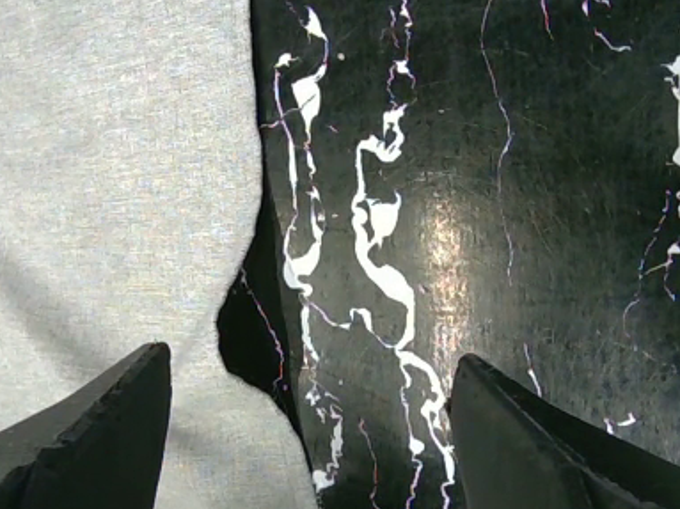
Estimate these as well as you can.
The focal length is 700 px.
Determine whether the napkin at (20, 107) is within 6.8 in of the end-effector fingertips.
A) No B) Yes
A
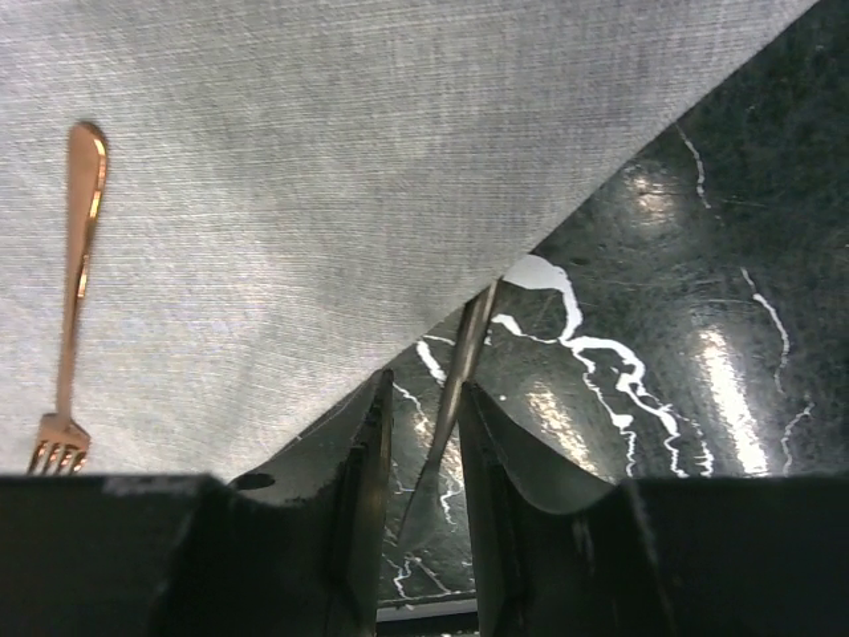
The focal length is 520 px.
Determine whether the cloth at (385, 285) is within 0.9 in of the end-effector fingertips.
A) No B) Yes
A
